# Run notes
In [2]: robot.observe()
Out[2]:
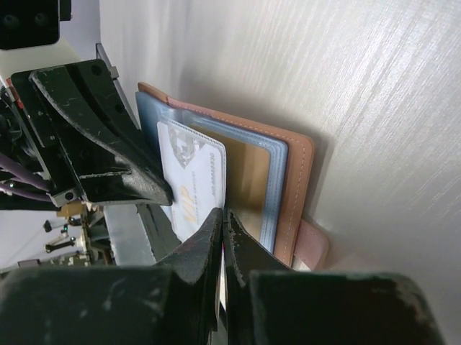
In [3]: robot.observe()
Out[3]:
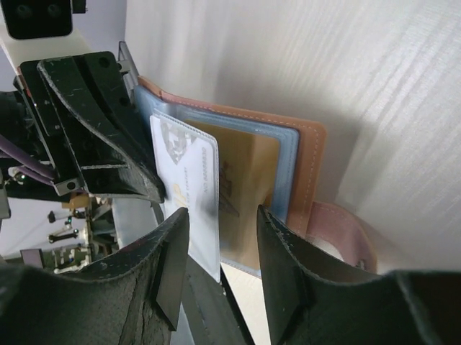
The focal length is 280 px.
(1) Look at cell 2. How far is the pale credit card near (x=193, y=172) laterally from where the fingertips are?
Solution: 17 millimeters left
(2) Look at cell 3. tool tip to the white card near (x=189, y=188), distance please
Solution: 23 millimeters
